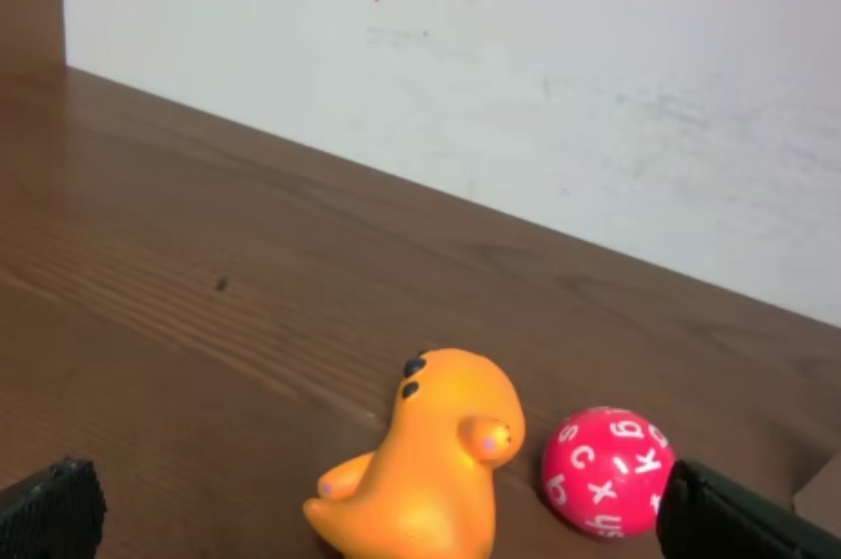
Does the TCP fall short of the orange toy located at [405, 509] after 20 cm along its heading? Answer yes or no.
no
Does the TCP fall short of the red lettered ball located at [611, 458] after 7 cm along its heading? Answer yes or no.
yes
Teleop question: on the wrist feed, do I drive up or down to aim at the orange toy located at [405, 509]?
It's down.
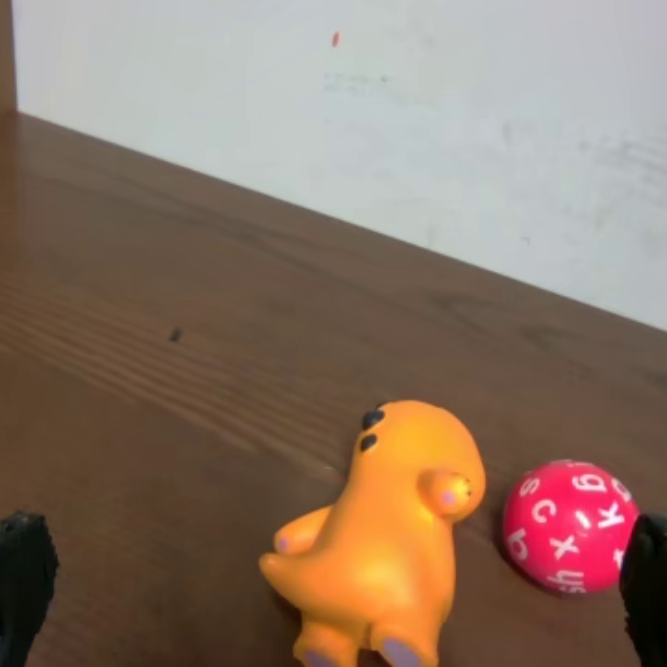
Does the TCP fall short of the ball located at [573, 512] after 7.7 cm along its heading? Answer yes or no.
yes
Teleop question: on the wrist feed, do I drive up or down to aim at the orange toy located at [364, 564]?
It's down.
